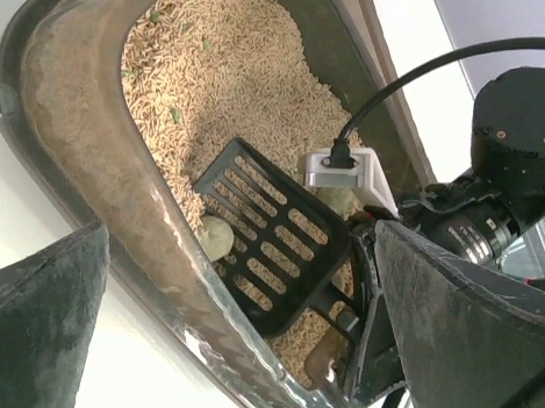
Q1. The distance from the gripper fingertips to the slotted scoop is what?
A1. about 172 mm

Q2. What's the horizontal offset of the litter box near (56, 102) from the tool tip in this view?
A2. left: 80 mm

Q3. How far ahead of the fingertips, along the approach axis, is the litter box?
A3. about 68 mm

